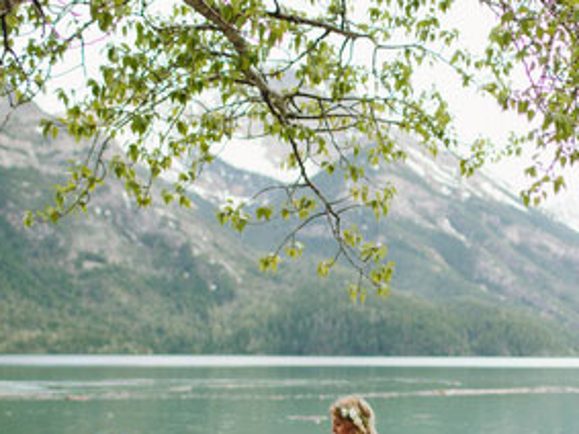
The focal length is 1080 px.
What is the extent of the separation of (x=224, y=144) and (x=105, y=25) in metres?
4.91

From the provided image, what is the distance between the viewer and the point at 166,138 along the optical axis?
44.0 ft

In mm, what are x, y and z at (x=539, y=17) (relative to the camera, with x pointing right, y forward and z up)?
(2286, 9823, 1835)

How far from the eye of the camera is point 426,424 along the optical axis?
191 feet

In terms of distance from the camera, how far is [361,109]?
13164 millimetres

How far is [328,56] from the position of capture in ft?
44.5

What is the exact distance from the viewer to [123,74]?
1238 centimetres

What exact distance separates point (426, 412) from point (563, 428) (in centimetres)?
1429

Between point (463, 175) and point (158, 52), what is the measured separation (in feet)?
14.1

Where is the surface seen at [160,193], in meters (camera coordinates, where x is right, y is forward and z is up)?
(-1.58, 13.91, 0.28)

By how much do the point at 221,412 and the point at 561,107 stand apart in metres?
59.6

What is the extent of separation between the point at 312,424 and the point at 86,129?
47835mm

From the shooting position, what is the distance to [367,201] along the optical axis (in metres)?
12.3

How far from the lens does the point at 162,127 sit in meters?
13.2

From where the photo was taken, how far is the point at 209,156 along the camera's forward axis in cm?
1330

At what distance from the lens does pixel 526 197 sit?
39.3ft

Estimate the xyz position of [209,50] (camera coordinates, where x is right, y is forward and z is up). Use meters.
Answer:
(-0.86, 12.35, 1.84)
